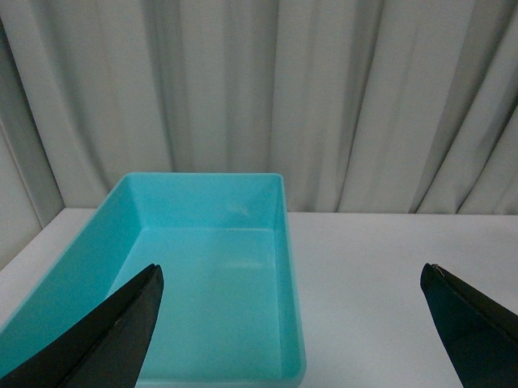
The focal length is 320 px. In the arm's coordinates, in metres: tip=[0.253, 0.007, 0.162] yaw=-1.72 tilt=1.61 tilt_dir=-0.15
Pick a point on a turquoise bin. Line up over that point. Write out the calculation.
Turquoise bin: at (207, 274)
Going straight down, the gripper lands: below the image
Error right in the image ≈ -0.073 m
Error up in the image ≈ 0.267 m
Image right, in the arm's axes = (cos(yaw), sin(yaw)) = (cos(-1.72), sin(-1.72)) = (-0.149, -0.989)
Image up, in the arm's axes = (-sin(yaw), cos(yaw)) = (0.989, -0.149)
Move = error right * image right + error up * image up = -0.073 * (-0.149, -0.989) + 0.267 * (0.989, -0.149) = (0.275, 0.032) m
Target = tip + move = (0.253, 0.007) + (0.275, 0.032) = (0.528, 0.039) m
Length of the move = sqrt(0.275^2 + 0.032^2) = 0.277 m
Lined up already (within 0.02 m)? 0.277 >= 0.02, so no
